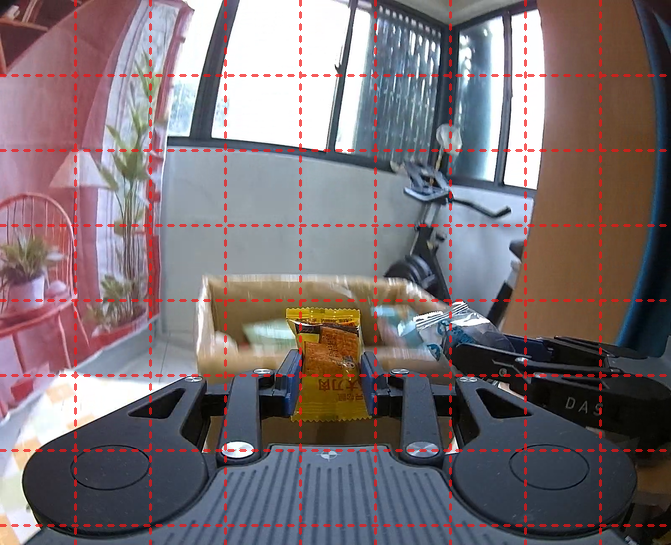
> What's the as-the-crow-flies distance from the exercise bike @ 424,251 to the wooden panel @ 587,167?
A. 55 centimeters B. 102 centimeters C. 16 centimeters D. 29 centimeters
B
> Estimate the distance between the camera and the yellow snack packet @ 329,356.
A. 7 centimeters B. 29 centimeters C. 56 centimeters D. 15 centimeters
D
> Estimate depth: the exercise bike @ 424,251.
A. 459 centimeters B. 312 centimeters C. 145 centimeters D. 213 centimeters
C
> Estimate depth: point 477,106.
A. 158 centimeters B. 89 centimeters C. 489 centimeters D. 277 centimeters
A
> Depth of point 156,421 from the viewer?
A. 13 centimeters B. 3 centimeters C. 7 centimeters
C
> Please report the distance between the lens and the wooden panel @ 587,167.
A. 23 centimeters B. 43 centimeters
B
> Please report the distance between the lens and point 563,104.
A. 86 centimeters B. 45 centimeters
B
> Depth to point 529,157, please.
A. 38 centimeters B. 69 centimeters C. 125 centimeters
C
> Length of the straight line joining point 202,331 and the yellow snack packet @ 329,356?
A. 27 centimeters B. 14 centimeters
B
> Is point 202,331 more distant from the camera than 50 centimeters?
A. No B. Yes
A
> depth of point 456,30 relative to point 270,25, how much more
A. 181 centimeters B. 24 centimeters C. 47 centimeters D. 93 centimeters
B
